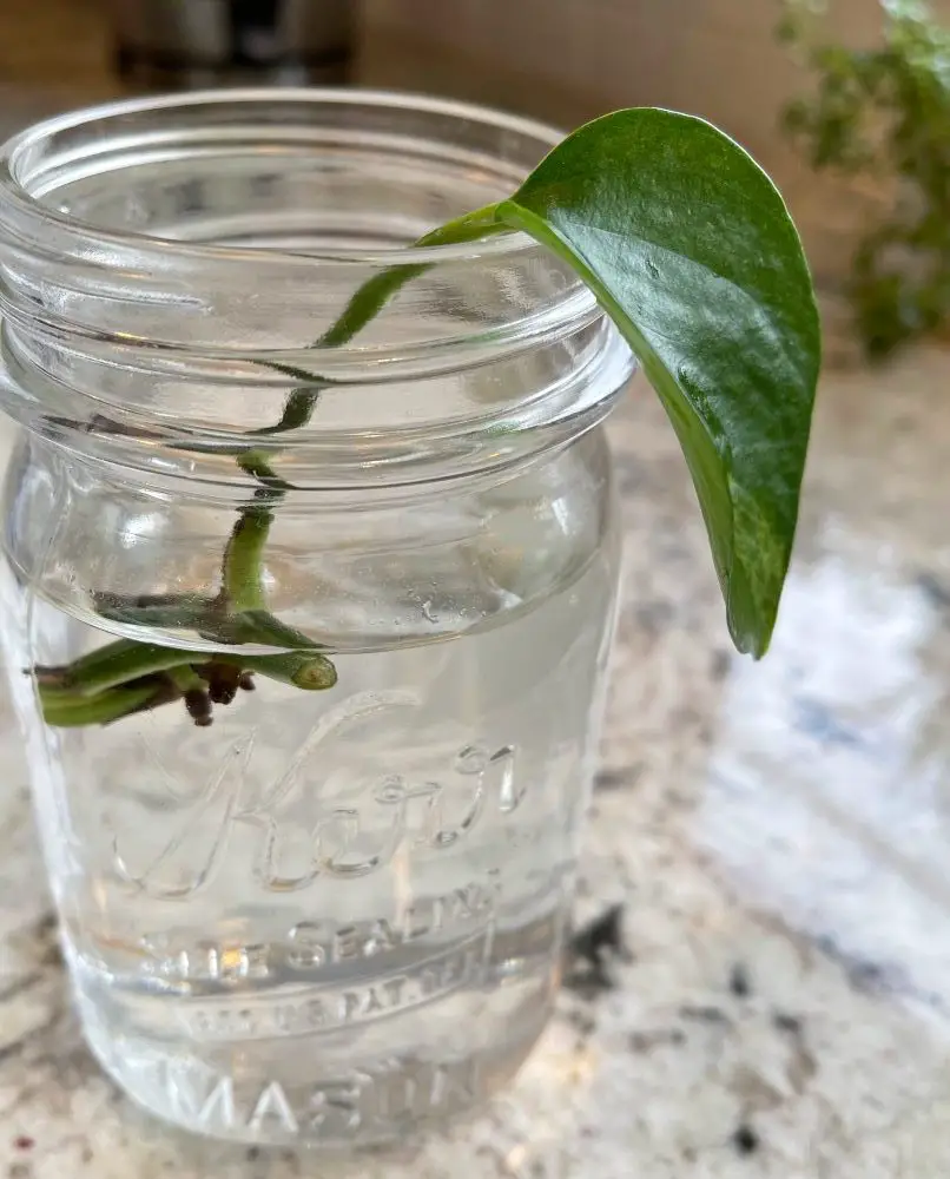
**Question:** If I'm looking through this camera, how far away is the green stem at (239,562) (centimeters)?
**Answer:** 29.0 centimeters.

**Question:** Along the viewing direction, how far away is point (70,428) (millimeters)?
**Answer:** 283 millimeters.

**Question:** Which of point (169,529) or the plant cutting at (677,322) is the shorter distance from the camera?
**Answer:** The plant cutting at (677,322).

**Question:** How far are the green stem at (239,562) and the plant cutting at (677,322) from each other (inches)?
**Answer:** 3.2 inches.

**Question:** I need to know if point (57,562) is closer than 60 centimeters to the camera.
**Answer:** Yes.

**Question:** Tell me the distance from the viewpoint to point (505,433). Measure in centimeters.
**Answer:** 28.4 centimeters.

